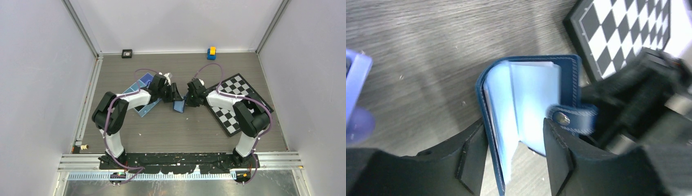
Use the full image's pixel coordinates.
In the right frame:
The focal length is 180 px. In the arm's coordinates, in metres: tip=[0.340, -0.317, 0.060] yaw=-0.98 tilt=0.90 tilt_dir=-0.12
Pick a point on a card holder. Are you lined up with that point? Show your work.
Card holder: at (529, 90)
Spot straight below the gripper: (508, 117)
Error right in the image ≈ 0.019 m
Error up in the image ≈ 0.022 m
Image right, in the arm's axes = (cos(yaw), sin(yaw)) = (cos(-0.98), sin(-0.98)) = (0.557, -0.830)
Image up, in the arm's axes = (-sin(yaw), cos(yaw)) = (0.830, 0.557)
Move = error right × image right + error up × image up = 0.019 × (0.557, -0.830) + 0.022 × (0.830, 0.557) = (0.029, -0.004) m
Target = tip + move = (0.340, -0.317) + (0.029, -0.004) = (0.369, -0.321) m
Length of the move = √(0.029² + (-0.004)²) = 0.029 m
Lined up (within 0.02 m)? 0.029 ≥ 0.02, so no
